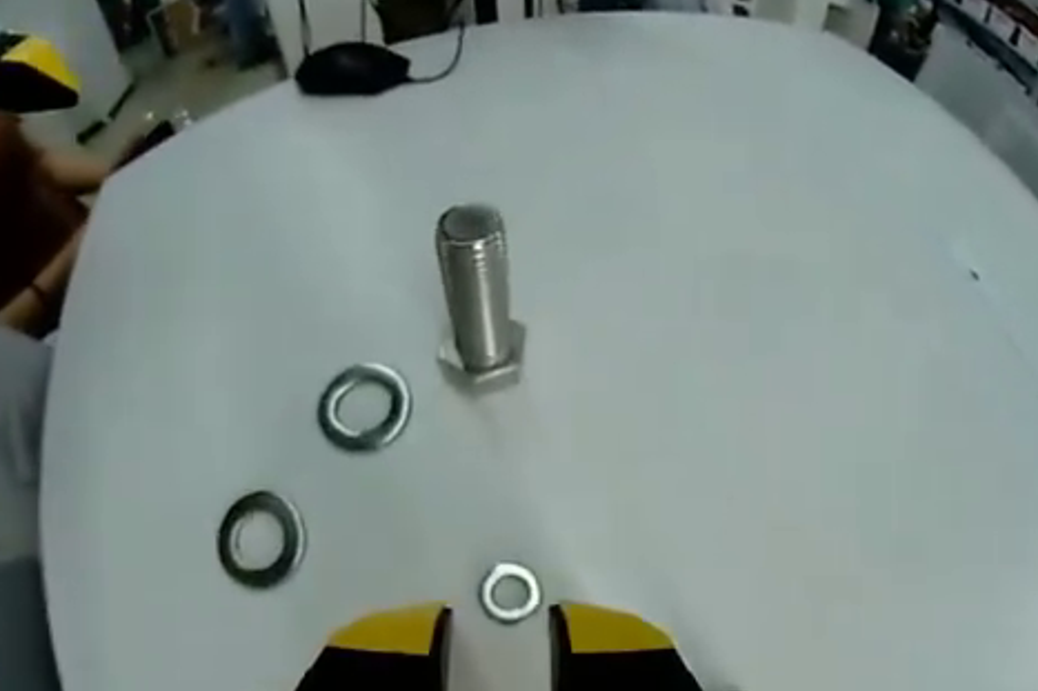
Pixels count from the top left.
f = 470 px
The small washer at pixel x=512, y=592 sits 136 millimeters from the camera.
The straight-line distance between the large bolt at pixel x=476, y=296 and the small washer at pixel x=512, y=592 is 89 millimeters.
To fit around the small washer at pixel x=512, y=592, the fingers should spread 19 millimeters.
